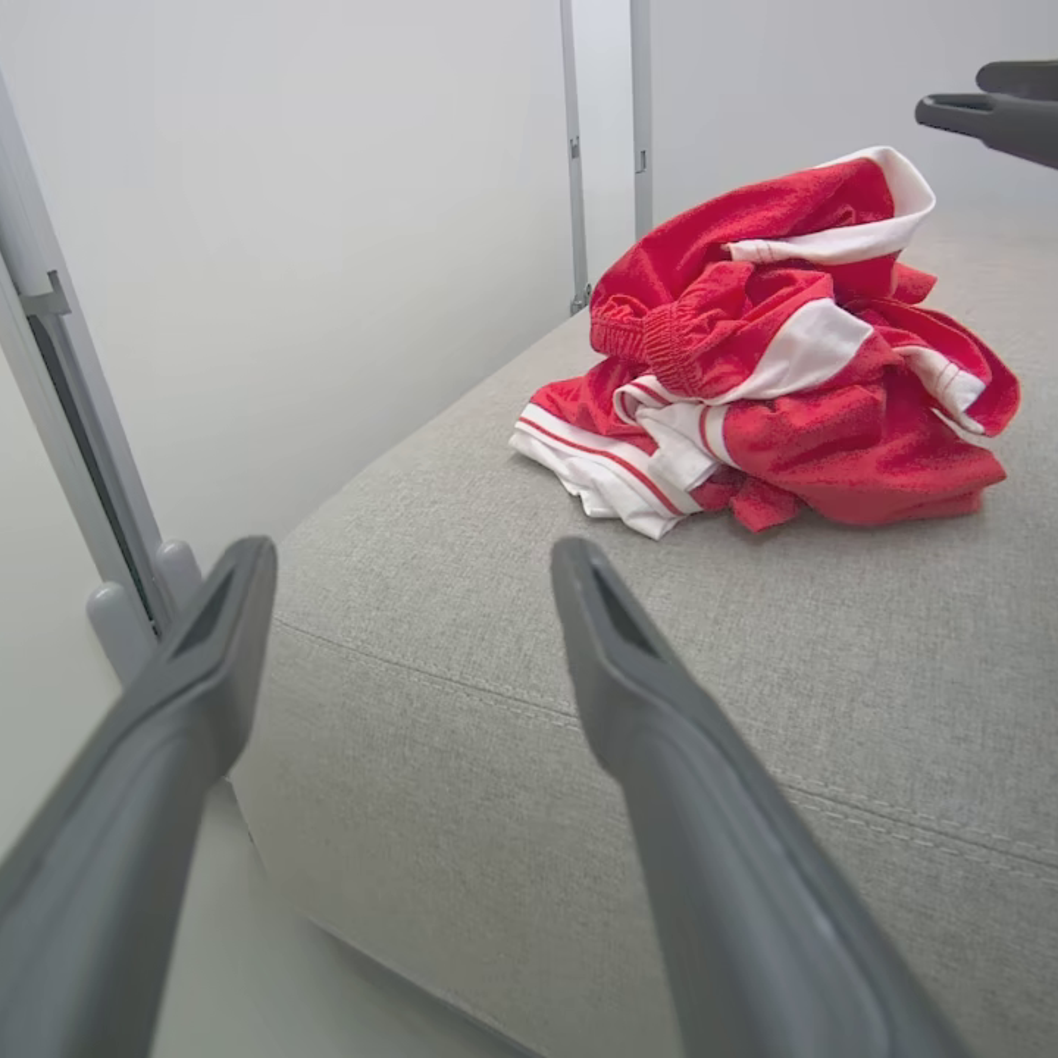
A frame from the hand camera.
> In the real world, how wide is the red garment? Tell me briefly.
The real-world width of the red garment is close to 21.8 centimeters.
